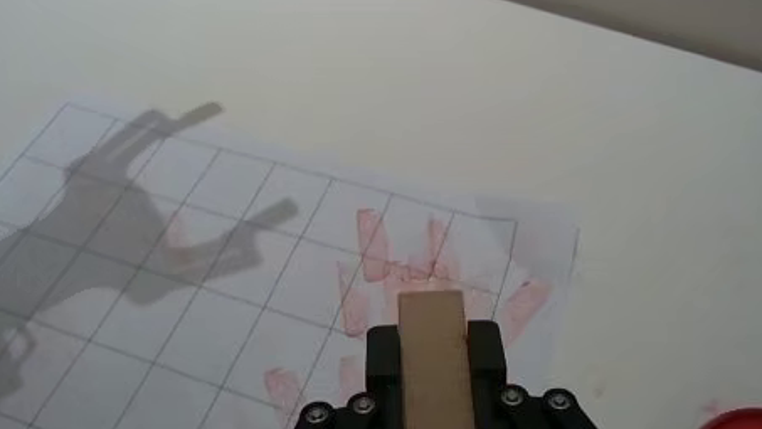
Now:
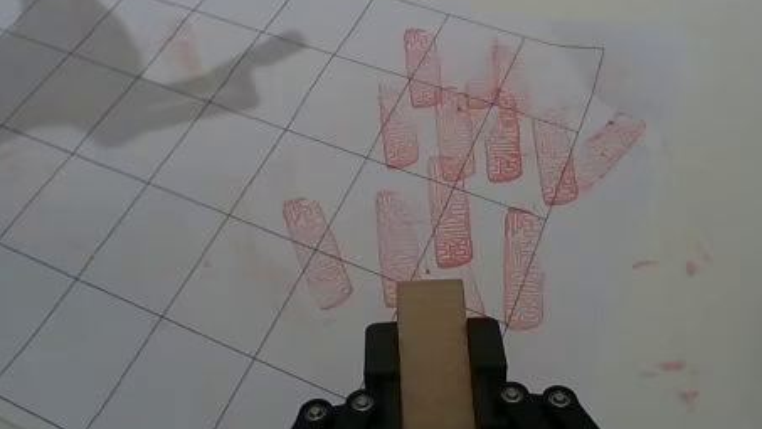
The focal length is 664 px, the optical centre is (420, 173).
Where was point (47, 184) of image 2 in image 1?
[69, 369]
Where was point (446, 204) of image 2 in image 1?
hidden
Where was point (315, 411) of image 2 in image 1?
on the gripper
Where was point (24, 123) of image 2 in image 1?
[46, 315]
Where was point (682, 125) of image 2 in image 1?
[583, 281]
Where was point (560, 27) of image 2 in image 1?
[484, 200]
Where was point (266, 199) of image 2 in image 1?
[251, 371]
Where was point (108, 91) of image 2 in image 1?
[115, 282]
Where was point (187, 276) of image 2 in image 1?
out of view
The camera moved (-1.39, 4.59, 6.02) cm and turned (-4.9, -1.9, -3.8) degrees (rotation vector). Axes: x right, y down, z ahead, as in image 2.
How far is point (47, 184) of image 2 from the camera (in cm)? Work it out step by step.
In image 1: (69, 369)
Lens distortion: small
Corrected for the turn = (69, 369) rotated by (4.9, 1.9, 3.8) degrees = (93, 284)
Parallax in y = 284 - 184 = 100 px
Pixels from centre = 284 - 173 = 111 px
Depth = (focal length * move down - pixels from centre * move ahead) / parallax = (664 * 4.59 - 111 * 6.02) / 100 = (3047.76 - 668.22) / 100 = 2379.54 / 100 = 23.8 cm
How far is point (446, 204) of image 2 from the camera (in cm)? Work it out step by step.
In image 1: hidden, so can't triangulate
Depth by eye: about 22.1 cm
